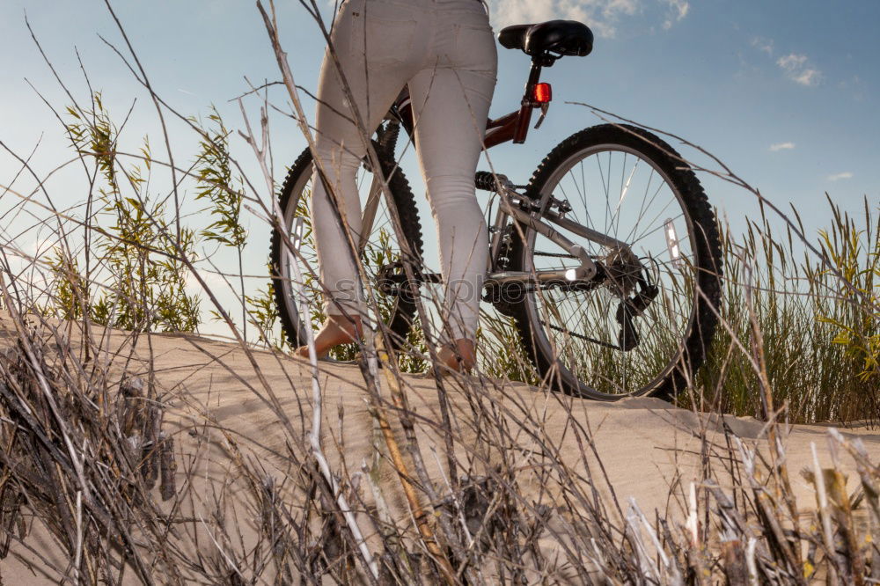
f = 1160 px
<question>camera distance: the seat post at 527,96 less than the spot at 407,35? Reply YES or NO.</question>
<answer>NO</answer>
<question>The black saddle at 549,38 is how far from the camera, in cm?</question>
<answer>Roughly 280.8 centimetres from the viewpoint.</answer>
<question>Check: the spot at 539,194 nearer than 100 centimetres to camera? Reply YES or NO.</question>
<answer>NO</answer>
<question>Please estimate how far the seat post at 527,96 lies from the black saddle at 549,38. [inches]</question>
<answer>Estimated: 6.1 inches.</answer>
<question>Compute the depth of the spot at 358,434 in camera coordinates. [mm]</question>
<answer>I'd estimate 2183 millimetres.</answer>
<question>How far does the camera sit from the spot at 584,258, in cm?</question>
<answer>Its depth is about 272.6 centimetres.</answer>
